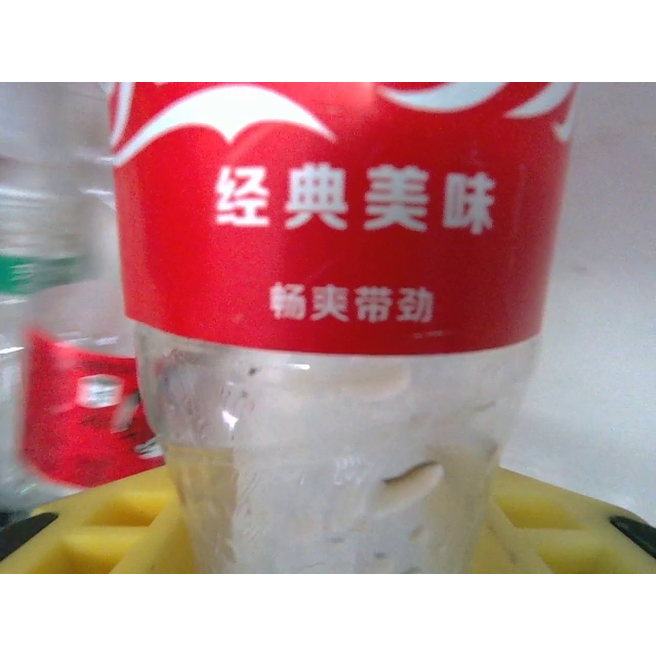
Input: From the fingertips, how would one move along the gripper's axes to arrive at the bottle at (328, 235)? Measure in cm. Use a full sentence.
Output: The displacement from the fingertips to the bottle at (328, 235) in the end-effector frame is 0.1 centimeters left, 5.9 centimeters up and 1.6 centimeters back.
